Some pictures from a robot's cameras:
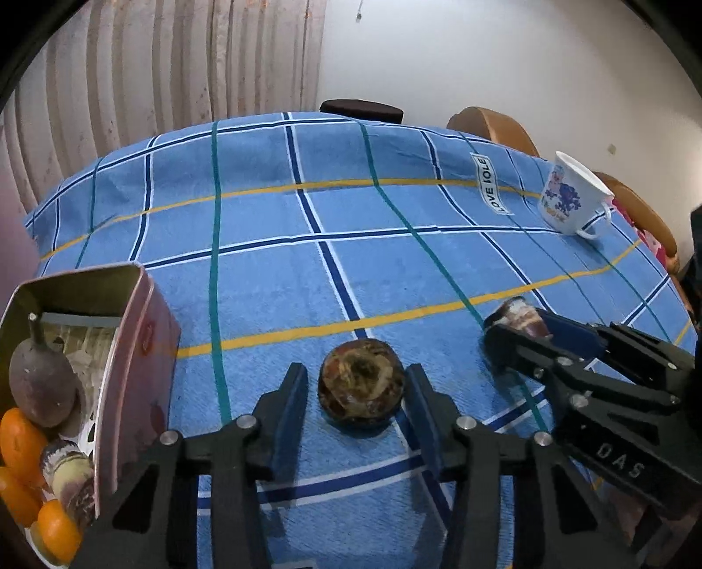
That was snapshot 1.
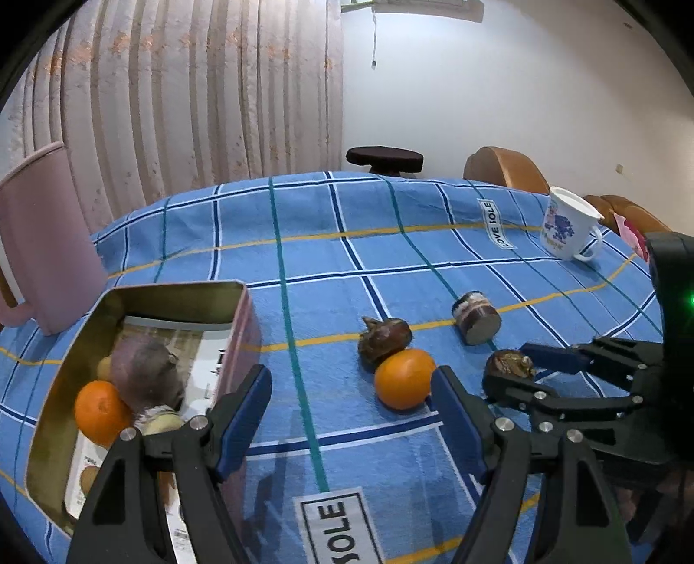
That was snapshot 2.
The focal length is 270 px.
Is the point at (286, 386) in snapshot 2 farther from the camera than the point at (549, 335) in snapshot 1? yes
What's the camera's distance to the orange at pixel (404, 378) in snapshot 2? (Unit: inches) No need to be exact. roughly 6 inches
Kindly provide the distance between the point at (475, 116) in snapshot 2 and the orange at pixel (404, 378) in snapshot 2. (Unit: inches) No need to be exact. roughly 105 inches
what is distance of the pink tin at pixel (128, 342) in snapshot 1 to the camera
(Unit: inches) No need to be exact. roughly 3 inches
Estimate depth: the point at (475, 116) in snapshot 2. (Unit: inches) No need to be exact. roughly 72 inches
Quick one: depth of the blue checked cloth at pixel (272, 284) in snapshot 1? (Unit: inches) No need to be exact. roughly 6 inches
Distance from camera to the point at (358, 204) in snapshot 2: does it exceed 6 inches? yes
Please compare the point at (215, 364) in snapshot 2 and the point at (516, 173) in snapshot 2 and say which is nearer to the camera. the point at (215, 364) in snapshot 2
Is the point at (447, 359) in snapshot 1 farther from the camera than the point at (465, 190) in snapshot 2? no
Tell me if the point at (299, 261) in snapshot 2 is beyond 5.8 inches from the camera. yes
